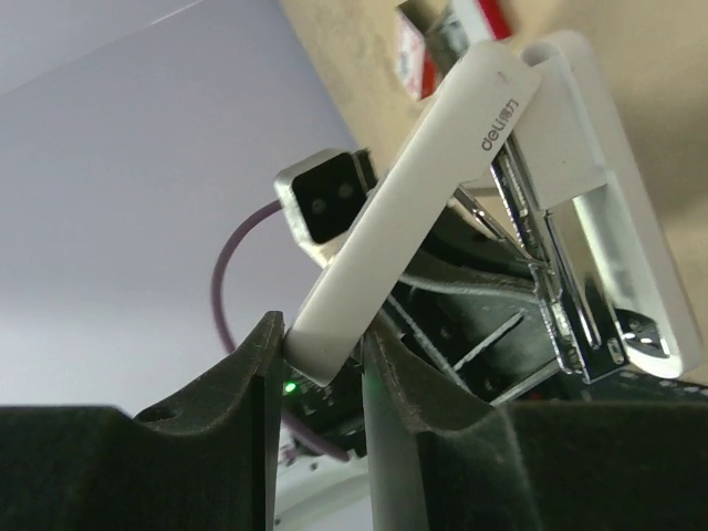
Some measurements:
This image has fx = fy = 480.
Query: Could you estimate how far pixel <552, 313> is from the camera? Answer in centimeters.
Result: 16.6 centimeters.
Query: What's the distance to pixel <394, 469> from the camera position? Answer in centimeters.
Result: 8.3 centimeters.
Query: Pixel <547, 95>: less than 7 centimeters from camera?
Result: No.
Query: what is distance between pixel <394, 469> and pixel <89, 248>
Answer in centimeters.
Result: 85.9 centimeters.
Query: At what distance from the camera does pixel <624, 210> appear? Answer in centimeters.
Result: 14.0 centimeters.
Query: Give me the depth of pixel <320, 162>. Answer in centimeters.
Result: 25.6 centimeters.
